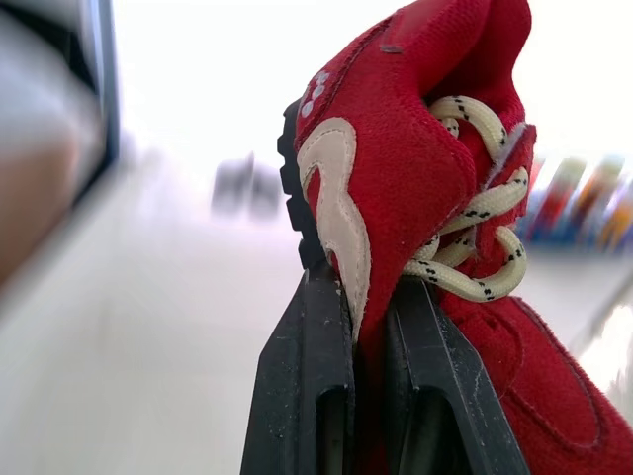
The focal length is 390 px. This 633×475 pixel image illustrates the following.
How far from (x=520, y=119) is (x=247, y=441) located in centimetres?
8.3

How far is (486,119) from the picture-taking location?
7.7 cm

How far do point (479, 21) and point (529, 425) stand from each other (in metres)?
0.080

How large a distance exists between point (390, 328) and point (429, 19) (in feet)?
0.194

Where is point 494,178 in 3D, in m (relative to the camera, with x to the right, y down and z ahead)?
(0.035, -0.012, 0.077)

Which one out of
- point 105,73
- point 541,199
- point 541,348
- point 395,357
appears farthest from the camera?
point 105,73

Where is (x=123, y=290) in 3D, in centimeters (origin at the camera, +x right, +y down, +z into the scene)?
(-15.6, 4.3, 30.8)

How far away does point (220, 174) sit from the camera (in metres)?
0.540

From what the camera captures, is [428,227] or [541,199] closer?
[428,227]

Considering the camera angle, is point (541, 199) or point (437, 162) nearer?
point (437, 162)

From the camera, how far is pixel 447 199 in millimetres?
66

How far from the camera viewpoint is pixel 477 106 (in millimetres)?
79

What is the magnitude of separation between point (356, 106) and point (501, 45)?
0.032m

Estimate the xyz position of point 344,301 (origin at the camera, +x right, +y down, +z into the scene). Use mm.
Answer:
(4, 11, 69)

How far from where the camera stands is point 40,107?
472 mm

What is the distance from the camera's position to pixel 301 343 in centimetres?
6.3

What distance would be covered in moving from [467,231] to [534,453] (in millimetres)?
45

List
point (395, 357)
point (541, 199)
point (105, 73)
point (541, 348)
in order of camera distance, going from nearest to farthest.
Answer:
point (395, 357)
point (541, 348)
point (541, 199)
point (105, 73)

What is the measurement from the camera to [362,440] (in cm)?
6.9

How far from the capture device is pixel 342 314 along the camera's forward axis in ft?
0.215

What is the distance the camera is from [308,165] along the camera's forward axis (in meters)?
0.093
